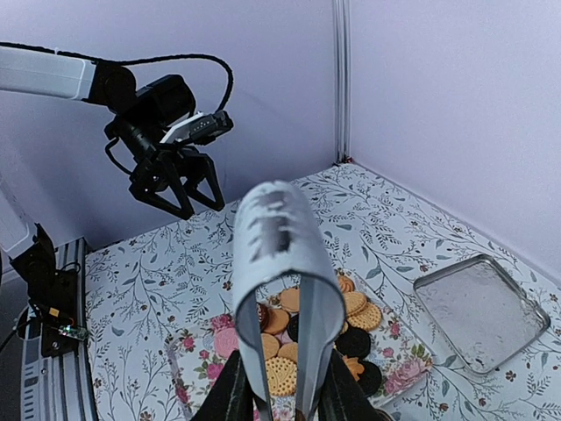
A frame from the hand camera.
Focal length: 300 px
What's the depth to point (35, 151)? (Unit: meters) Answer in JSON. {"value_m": 0.457}
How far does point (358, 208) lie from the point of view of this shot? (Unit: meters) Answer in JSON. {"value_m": 0.614}
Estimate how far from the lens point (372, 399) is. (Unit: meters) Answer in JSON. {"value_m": 0.282}
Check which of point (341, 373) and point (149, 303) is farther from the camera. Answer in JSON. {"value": "point (149, 303)"}
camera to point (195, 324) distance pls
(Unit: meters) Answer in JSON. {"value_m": 0.397}
